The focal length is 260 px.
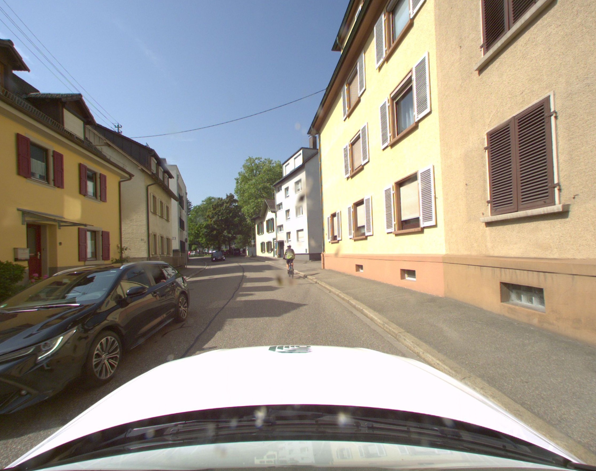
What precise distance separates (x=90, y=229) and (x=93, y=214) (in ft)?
2.29

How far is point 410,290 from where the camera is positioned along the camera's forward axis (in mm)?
7445

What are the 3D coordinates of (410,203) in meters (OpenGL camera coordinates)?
(3.37, 0.94, -7.96)

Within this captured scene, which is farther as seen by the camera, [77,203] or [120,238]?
[120,238]

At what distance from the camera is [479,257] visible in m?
5.13

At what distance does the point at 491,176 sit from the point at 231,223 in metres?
56.3

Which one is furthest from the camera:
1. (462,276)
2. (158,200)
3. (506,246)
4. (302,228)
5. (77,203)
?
(302,228)

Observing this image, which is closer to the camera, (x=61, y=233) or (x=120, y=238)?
(x=61, y=233)

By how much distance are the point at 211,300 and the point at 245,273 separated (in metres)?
9.07

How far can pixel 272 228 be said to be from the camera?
1509 inches

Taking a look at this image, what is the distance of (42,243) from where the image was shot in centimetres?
888

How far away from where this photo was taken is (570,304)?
11.5 ft

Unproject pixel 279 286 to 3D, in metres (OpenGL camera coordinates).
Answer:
(-0.78, -2.07, -10.39)

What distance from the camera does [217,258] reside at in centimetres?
3850

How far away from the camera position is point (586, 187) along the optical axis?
341cm

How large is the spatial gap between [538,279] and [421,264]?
3.22 meters

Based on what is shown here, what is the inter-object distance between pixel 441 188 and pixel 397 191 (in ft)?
6.90

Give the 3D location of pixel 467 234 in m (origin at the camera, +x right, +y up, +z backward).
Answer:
(3.54, 0.01, -5.59)

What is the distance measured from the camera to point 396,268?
832cm

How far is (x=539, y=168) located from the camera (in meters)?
3.98

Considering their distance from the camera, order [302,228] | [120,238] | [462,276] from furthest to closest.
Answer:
1. [302,228]
2. [120,238]
3. [462,276]

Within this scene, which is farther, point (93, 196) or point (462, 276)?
point (93, 196)

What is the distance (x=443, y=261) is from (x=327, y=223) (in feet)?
32.3
